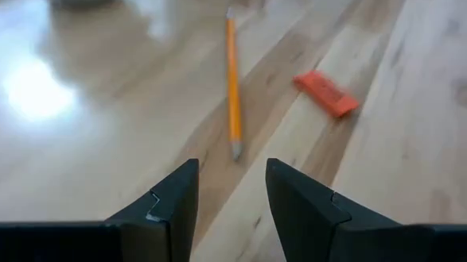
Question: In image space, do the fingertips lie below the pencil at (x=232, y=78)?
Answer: Yes.

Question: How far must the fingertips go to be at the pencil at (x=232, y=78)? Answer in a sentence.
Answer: From the end effector fingertips to the pencil at (x=232, y=78) it is 11.2 cm.

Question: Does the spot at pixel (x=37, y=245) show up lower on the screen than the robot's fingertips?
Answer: Yes.

